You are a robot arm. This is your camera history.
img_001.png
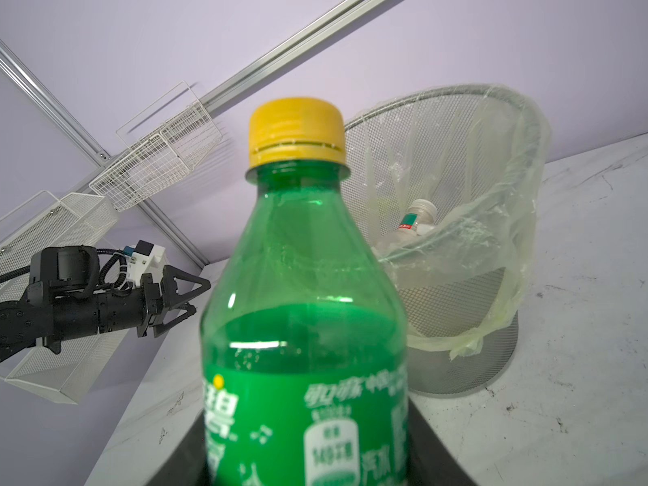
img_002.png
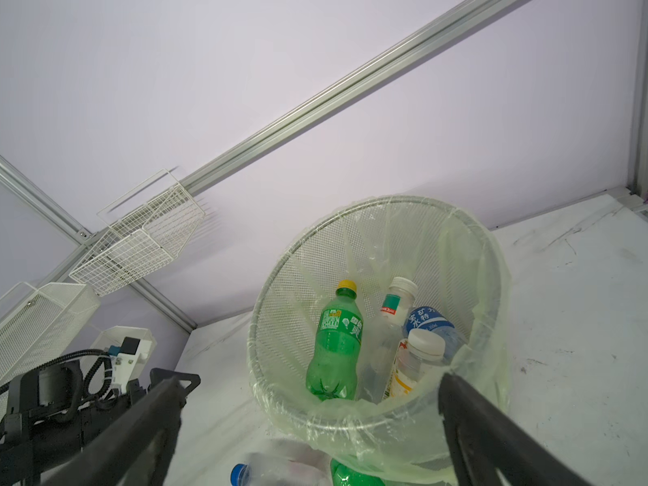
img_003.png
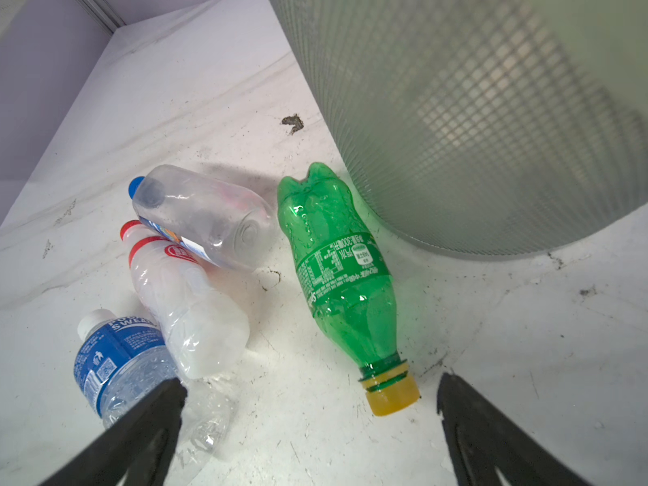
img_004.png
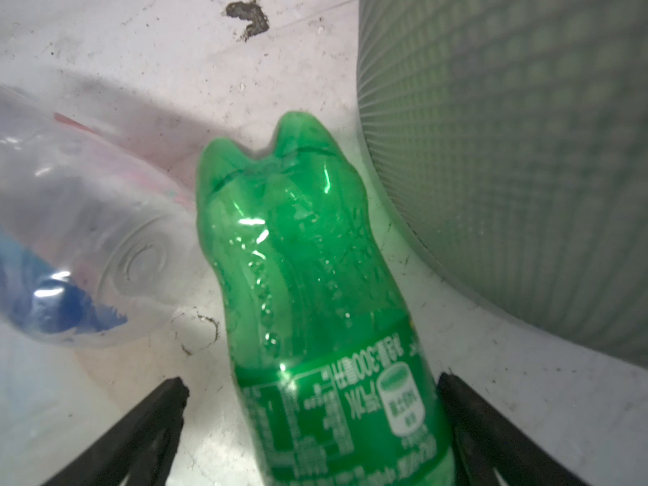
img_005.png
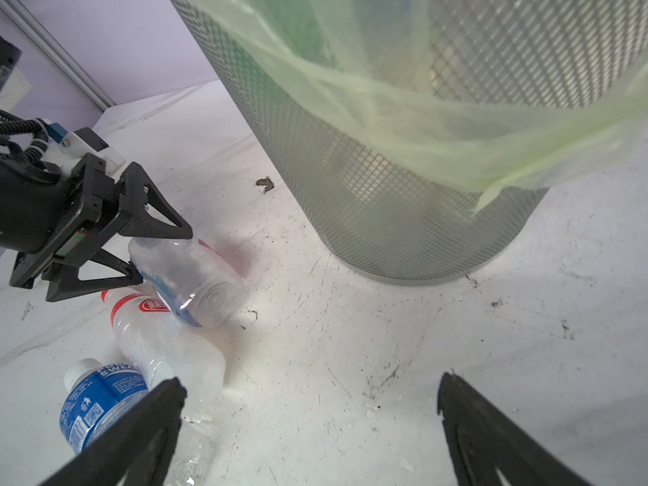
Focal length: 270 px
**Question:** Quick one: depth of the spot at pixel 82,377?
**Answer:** Approximately 23.3 centimeters.

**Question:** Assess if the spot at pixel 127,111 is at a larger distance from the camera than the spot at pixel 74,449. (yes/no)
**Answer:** yes

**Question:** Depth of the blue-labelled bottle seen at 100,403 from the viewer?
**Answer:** The blue-labelled bottle seen at 100,403 sits about 20.7 centimeters away.

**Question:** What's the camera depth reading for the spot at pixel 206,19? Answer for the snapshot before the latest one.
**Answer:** Its depth is about 16.1 centimeters.

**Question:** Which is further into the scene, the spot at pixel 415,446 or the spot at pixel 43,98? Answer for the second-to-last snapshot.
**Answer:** The spot at pixel 43,98 is further away.

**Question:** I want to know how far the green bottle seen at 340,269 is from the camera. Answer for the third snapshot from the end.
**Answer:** The depth is 16.8 centimeters.

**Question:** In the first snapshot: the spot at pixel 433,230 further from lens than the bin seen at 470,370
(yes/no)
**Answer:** no

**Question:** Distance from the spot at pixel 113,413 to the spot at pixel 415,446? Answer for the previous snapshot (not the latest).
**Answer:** I get 13.8 centimeters.

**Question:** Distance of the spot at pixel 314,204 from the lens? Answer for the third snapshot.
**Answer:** It's 19.4 centimeters away.

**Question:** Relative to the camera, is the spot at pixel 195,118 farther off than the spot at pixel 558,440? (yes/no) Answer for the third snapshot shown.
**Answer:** yes

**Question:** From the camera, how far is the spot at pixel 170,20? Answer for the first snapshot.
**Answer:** 48.5 centimeters, roughly.

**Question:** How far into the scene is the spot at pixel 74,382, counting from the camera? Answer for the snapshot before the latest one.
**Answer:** I'd say 12.8 centimeters.

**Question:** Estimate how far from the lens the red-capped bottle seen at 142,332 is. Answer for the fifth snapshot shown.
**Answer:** That's 23.6 centimeters.

